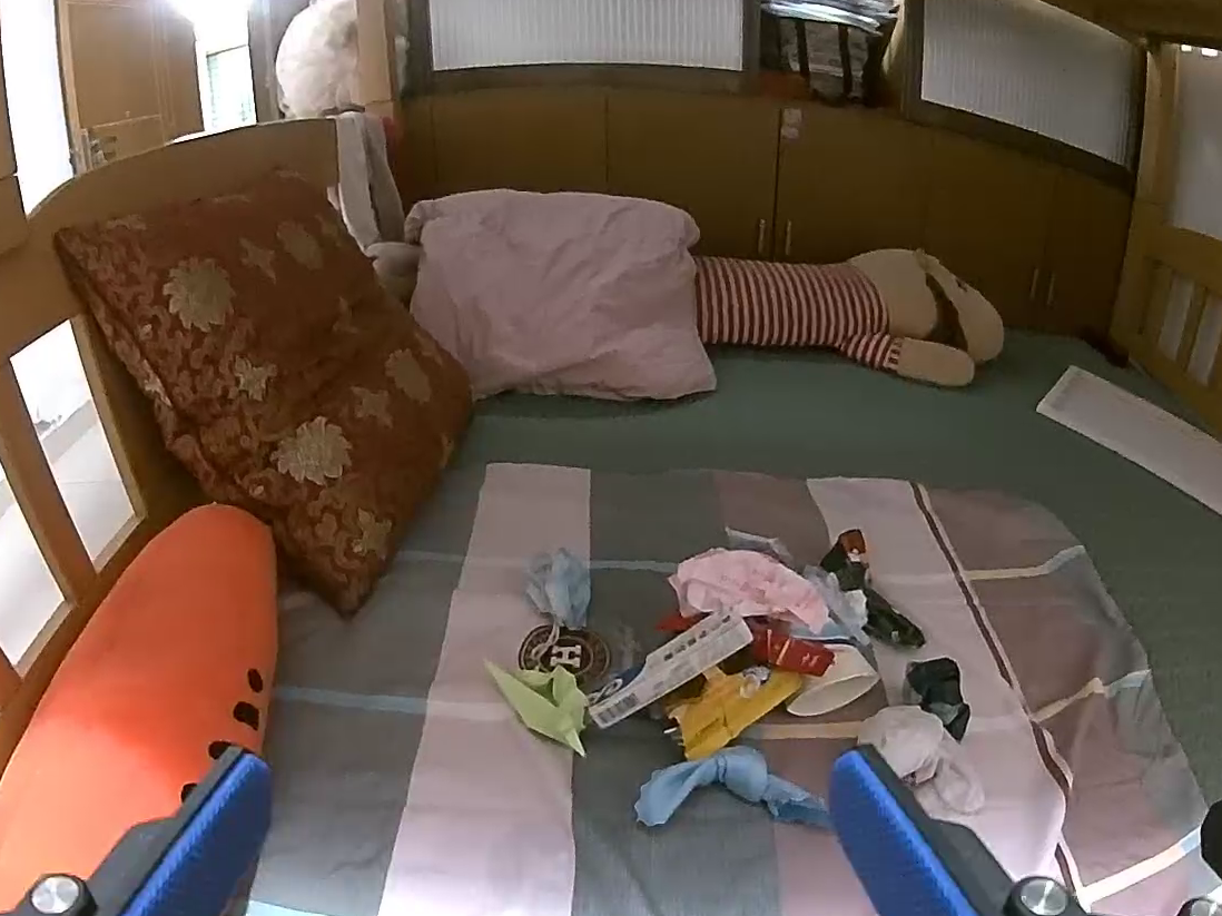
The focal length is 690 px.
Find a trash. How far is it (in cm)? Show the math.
Position in the image: (721, 648)
Edges: (586, 719), (744, 621)
Span in the image = sqrt((744 - 586)^2 + (719 - 621)^2) = 186 px
True span: about 14.0 cm
Distance = focal length * true span / span in the image = 690 * 14.0 / 186 = 51.9 cm
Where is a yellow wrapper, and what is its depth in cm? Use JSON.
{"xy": [721, 720], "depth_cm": 49.3}
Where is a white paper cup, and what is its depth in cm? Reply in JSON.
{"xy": [838, 687], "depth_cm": 54.1}
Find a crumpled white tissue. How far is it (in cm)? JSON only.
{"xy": [922, 748], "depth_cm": 44.9}
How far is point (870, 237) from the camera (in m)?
1.345
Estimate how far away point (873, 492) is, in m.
0.802
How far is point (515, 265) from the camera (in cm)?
104.4
